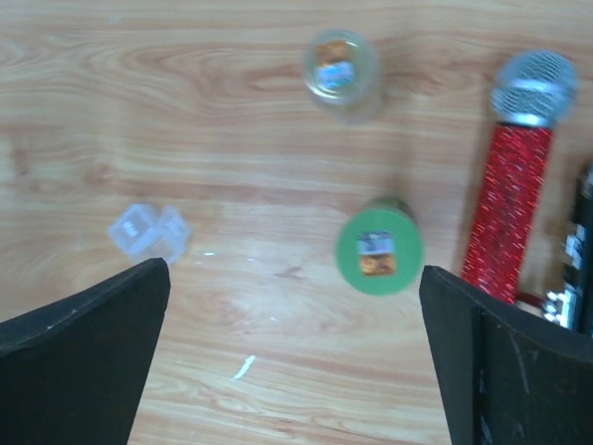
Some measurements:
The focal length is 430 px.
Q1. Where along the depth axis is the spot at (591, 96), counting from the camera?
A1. 0.293 m

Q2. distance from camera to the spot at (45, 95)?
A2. 0.398 m

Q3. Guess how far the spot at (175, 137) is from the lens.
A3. 0.372 m

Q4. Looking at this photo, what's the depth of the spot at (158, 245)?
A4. 0.387 m

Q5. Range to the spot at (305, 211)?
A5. 0.352 m

